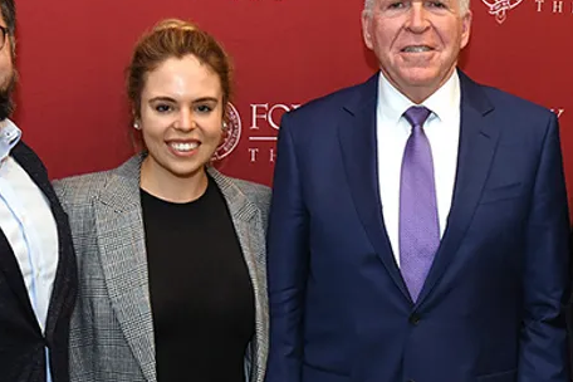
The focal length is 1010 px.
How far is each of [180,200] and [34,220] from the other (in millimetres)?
356

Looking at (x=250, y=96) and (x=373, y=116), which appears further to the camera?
(x=250, y=96)

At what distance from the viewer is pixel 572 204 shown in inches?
125

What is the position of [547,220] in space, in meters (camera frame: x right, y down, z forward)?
(0.58, 0.06, 2.19)

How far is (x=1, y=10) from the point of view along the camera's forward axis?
2.06m

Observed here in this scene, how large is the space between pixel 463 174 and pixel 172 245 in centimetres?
65

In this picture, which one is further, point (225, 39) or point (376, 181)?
point (225, 39)

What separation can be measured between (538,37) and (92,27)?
1291mm

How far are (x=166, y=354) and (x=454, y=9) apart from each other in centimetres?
99

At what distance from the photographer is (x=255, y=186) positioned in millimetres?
2465

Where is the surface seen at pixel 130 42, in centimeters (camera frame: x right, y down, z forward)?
(-40, -38, 273)

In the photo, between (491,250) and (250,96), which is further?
(250,96)

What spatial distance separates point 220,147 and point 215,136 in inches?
22.4

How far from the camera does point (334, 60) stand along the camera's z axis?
9.38 ft

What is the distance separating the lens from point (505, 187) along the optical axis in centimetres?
217

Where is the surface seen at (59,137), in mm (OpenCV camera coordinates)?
(-587, -135, 2728)

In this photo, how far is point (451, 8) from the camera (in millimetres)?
2269

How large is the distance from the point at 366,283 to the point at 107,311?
554mm

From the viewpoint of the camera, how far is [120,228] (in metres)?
2.21

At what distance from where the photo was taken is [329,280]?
2.19 meters

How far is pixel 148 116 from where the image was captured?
88.8 inches
